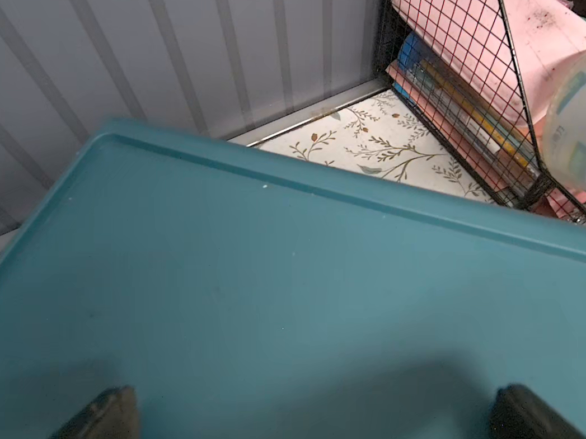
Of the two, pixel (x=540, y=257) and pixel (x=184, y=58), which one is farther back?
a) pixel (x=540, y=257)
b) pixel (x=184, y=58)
b) pixel (x=184, y=58)
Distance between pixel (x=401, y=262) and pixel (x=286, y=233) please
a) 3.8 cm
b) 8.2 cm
a) 3.8 cm
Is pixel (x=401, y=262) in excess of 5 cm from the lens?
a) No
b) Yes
b) Yes
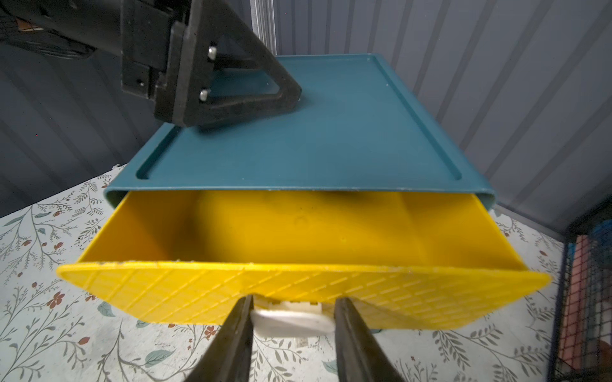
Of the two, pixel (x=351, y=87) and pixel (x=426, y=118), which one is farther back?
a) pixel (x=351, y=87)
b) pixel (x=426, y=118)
a) pixel (x=351, y=87)
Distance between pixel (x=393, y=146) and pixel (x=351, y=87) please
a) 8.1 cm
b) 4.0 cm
a) 8.1 cm
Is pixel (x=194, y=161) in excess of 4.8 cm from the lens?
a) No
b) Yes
b) Yes
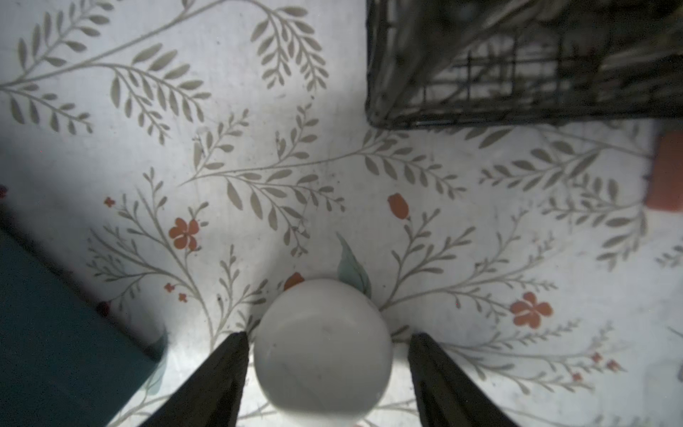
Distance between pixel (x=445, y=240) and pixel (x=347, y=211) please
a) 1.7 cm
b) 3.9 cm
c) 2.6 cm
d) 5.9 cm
b) 3.9 cm
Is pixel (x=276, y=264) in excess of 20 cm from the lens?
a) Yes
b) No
b) No
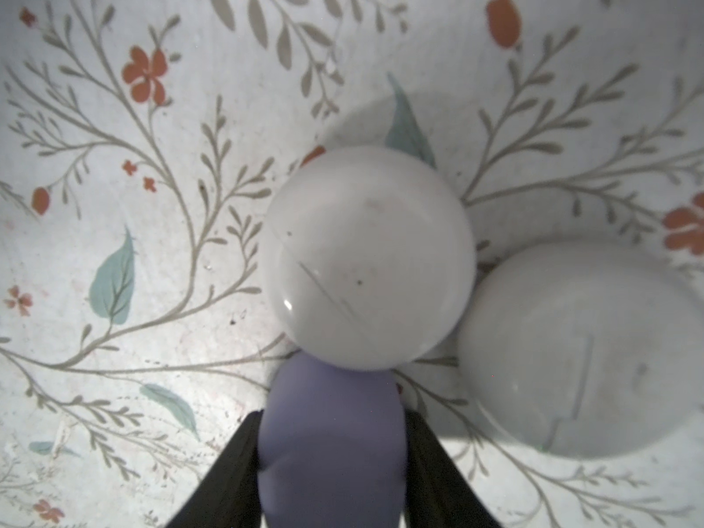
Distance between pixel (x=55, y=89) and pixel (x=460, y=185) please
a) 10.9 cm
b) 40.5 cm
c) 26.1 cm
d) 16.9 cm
a) 10.9 cm
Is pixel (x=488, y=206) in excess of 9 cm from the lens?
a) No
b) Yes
a) No
